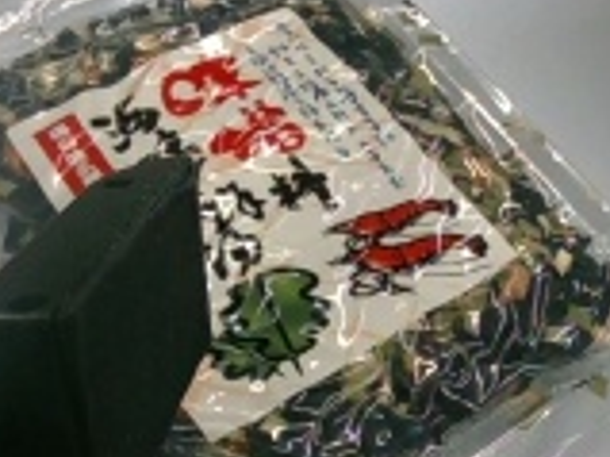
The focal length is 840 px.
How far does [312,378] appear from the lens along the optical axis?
209 mm

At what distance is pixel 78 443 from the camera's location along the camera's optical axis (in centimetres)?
7.9

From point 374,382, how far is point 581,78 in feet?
0.47

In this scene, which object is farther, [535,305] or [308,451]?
[535,305]

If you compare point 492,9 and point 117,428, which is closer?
point 117,428

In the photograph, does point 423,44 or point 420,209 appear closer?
point 420,209

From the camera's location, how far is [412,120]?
0.26m

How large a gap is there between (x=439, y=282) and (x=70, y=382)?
0.16 m

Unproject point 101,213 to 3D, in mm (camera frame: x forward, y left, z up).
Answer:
(95, 22, 2)

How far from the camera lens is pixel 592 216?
0.795 ft

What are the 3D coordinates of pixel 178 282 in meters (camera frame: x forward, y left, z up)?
(0.100, 0.014, -0.006)

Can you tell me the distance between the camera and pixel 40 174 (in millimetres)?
245

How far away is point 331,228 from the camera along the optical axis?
0.23 meters

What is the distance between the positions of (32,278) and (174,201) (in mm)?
21

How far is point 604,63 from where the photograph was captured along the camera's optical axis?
0.955ft

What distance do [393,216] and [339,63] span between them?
0.06 m

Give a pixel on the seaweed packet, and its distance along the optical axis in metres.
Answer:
(266, 266), 0.226 metres

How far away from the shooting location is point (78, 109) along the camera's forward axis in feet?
0.85
